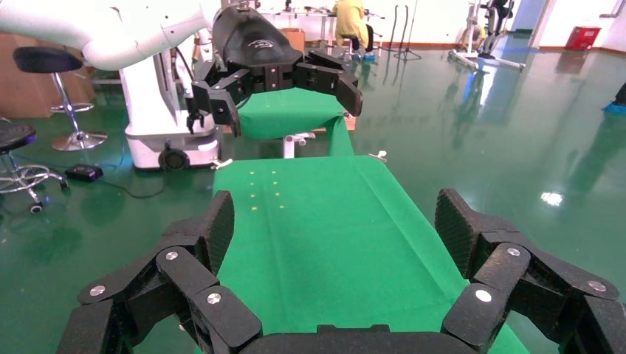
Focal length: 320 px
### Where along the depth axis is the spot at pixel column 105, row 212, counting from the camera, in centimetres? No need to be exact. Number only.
179

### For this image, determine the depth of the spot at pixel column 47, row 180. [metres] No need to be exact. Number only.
2.06

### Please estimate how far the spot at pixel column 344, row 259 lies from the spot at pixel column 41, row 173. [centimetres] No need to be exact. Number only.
225

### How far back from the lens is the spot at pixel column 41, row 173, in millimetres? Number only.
2048

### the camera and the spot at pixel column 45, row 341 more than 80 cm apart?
Yep.

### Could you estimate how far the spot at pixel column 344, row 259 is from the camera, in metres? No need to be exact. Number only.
0.74

